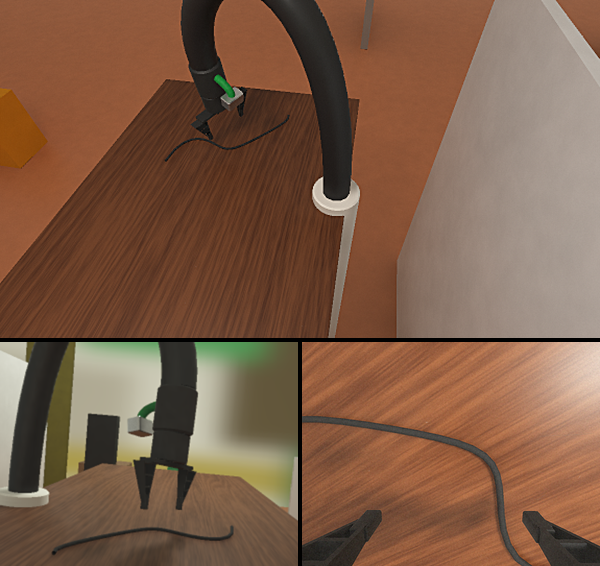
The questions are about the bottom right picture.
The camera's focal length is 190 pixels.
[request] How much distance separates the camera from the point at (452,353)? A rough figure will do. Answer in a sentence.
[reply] Its depth is about 127 millimeters.
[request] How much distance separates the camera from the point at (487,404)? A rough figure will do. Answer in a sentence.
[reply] Its depth is about 131 millimeters.
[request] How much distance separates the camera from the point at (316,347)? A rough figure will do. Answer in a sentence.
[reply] Its depth is about 139 millimeters.
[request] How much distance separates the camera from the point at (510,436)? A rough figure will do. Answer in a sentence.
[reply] Its depth is about 134 millimeters.
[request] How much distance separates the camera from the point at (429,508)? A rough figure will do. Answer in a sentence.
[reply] Its depth is about 157 millimeters.
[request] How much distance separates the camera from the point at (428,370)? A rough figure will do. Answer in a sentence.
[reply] Its depth is about 131 millimeters.
